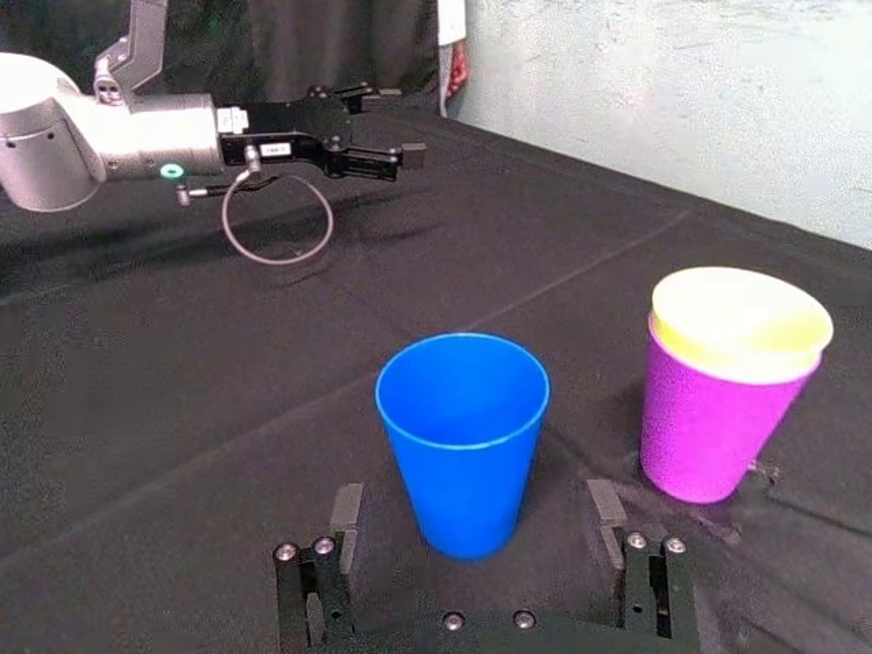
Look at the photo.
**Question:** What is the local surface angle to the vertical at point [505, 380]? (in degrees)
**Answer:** 2 degrees

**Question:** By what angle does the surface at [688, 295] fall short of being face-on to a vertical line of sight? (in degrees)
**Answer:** 11 degrees

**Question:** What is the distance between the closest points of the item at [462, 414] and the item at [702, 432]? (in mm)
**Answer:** 47 millimeters

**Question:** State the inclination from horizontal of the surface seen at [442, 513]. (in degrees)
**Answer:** 81 degrees

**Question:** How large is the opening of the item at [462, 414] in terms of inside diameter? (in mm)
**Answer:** 61 millimeters

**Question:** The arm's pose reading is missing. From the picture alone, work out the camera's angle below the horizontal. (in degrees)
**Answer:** 35 degrees

